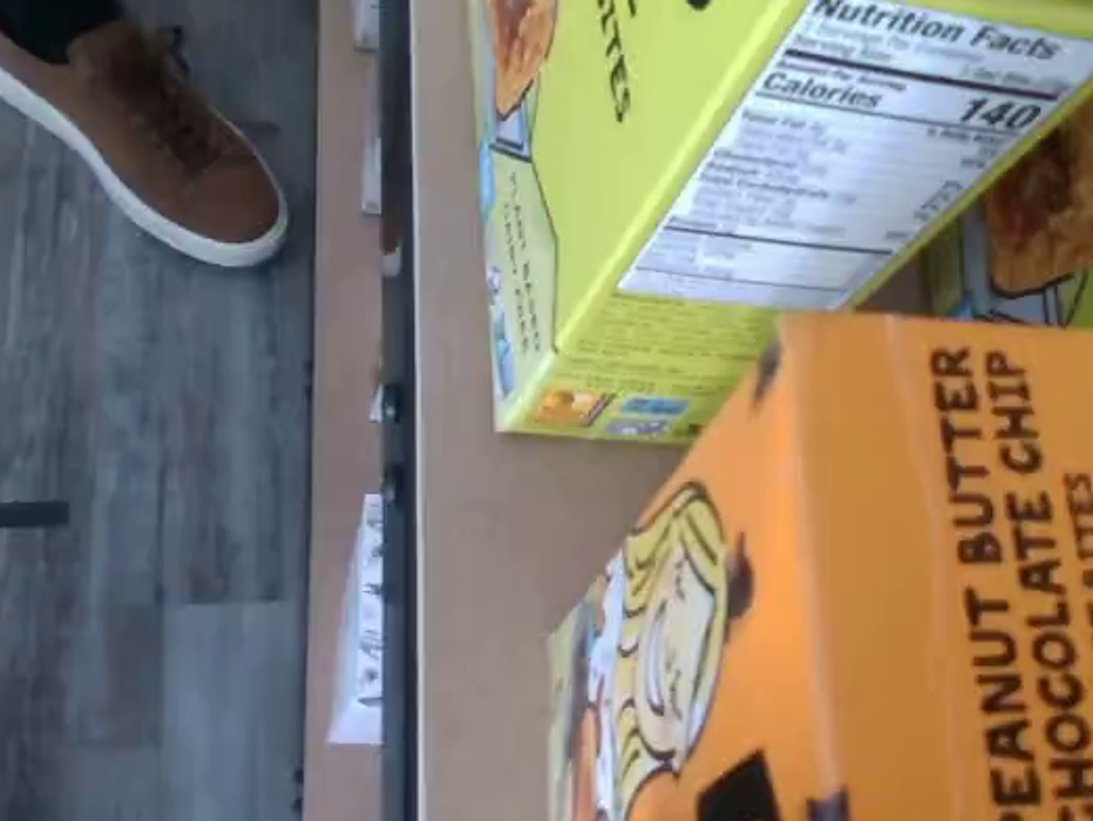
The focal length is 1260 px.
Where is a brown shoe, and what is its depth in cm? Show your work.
Location: (166, 156)
Edge pixels: (93, 170), (181, 74)
Size in the image = √((181 − 93)² + (170 − 74)²) = 130 px
Actual size ≈ 10.3 cm
Depth = focal length × actual size / size in the image = 1260 × 10.3 / 130 = 99.8 cm
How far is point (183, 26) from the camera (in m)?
1.034
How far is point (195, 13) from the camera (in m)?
1.137
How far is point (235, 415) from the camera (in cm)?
101.0
